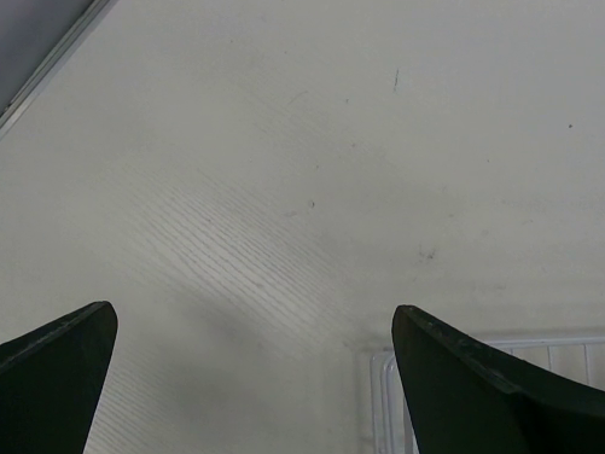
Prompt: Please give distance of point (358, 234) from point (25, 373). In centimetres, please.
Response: 26.9

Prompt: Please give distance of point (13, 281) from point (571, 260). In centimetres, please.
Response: 40.1

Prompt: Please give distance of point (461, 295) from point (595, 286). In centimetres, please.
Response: 11.2

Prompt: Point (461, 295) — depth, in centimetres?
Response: 35.0

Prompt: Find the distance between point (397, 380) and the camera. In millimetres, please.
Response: 329

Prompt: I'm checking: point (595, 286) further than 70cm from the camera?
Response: no

